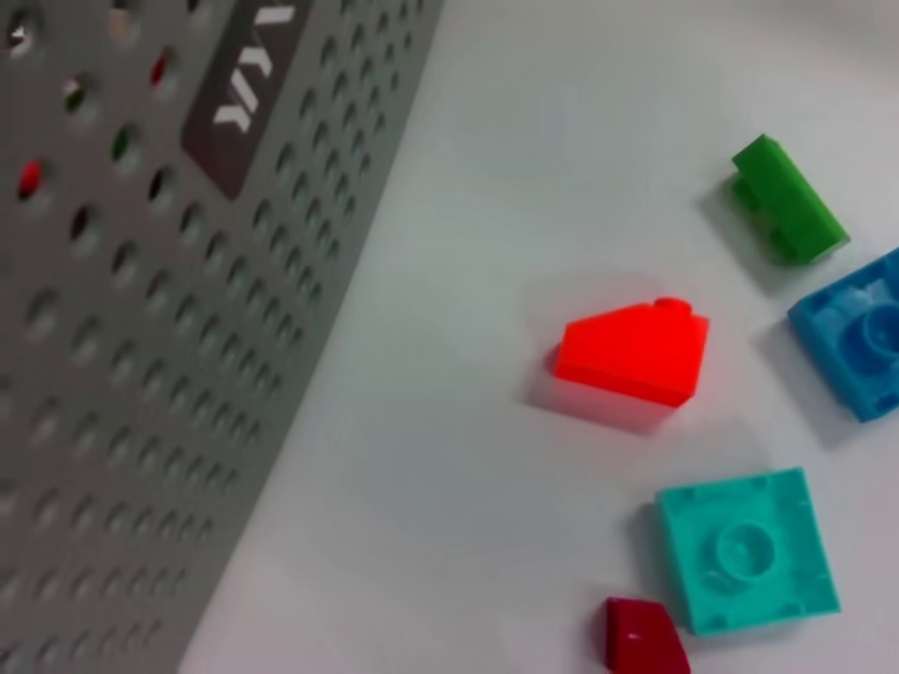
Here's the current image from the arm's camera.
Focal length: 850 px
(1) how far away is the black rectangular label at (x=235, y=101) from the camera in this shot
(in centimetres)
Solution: 11.7cm
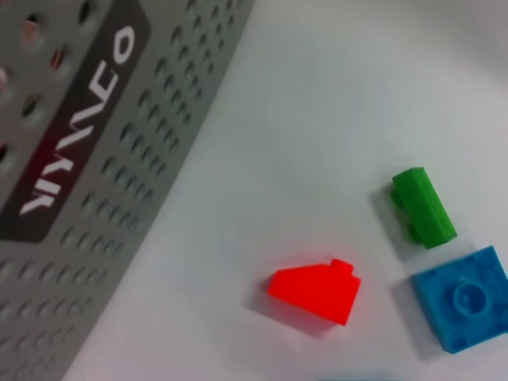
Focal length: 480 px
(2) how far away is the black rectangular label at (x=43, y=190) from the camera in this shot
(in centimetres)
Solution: 10.3cm
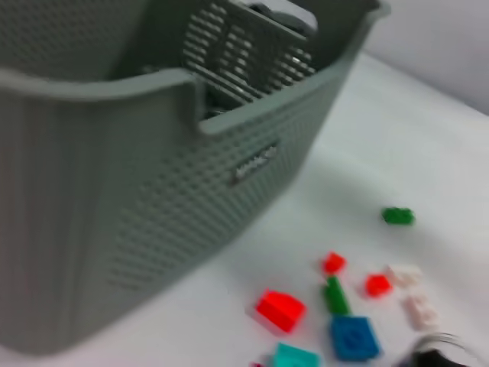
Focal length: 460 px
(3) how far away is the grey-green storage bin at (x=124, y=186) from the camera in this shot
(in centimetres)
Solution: 22.4cm
